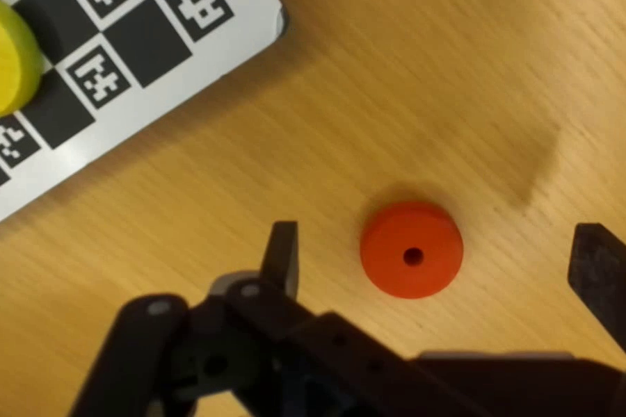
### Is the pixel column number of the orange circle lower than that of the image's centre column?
no

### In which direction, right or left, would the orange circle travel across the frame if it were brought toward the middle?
left

